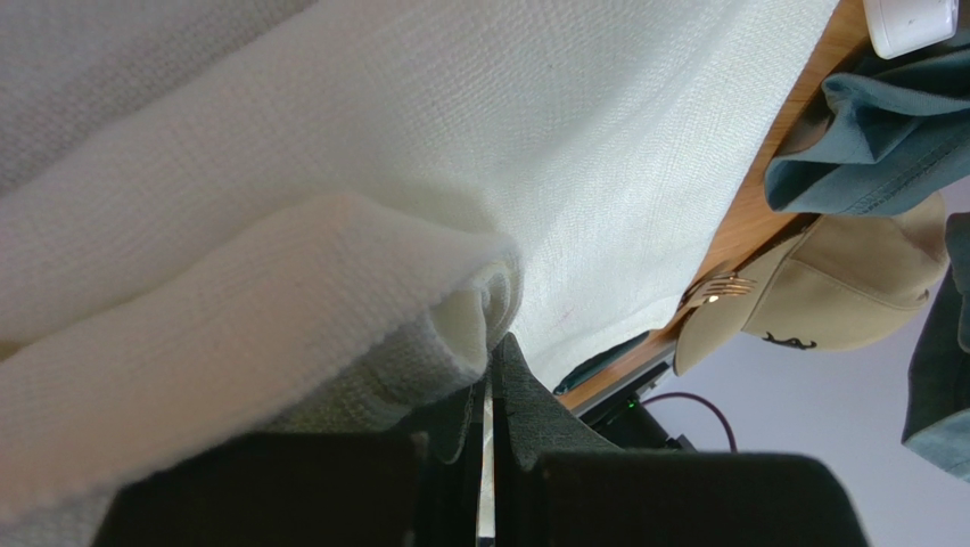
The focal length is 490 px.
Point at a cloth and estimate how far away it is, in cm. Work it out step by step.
Position in the image: (887, 154)
Edges: (867, 59), (867, 214)
Span in pixels = 214 - 59 = 155 px
Actual span ~ 6.2 cm
Distance from the camera = focal length * actual span / span in pixels = 490 * 6.2 / 155 = 19.6 cm
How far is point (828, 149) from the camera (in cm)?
19.6
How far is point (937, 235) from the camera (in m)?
0.40
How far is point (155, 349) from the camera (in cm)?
7.1
